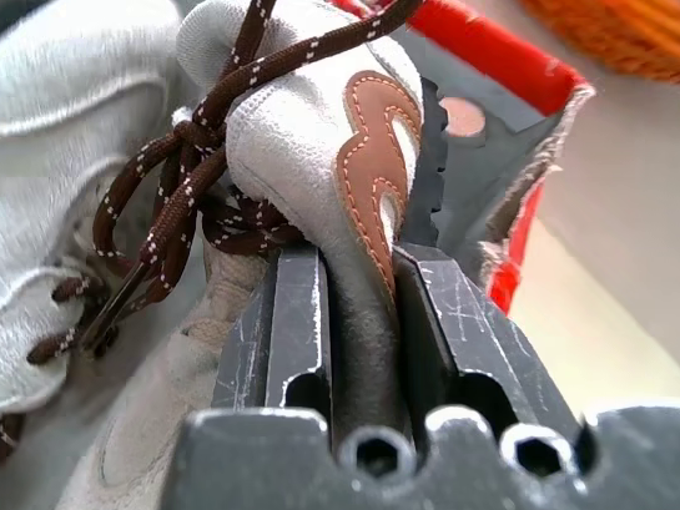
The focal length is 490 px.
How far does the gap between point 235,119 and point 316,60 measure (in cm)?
1.8

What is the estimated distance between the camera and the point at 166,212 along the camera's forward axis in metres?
0.093

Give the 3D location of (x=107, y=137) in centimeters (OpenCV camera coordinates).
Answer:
(-6.5, -3.3, 13.3)

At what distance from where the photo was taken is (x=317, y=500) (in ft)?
0.140

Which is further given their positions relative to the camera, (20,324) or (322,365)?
(20,324)

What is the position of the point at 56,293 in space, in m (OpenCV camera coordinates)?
(-0.078, 0.011, 0.132)

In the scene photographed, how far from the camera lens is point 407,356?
0.079 meters

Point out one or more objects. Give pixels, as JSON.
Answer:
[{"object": "brown laces", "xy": [195, 176]}]

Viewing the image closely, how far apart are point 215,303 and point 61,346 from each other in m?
0.065

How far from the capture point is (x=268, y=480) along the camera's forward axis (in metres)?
0.044

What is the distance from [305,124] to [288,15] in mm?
28

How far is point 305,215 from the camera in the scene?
0.266 ft

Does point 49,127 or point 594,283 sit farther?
point 594,283

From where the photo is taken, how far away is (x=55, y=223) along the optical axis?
12.9 centimetres

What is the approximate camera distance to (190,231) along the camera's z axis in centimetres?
9.6

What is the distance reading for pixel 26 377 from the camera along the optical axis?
12.8cm

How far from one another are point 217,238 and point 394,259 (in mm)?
36

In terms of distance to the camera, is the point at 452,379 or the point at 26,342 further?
the point at 26,342
